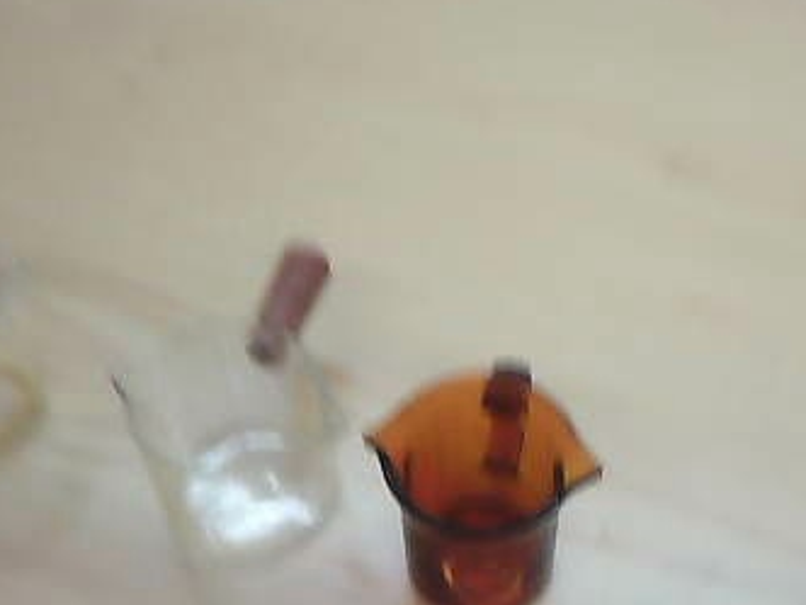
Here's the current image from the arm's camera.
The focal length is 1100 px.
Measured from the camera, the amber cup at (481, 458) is 35.6 cm away.
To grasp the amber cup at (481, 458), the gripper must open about 6.1 cm.
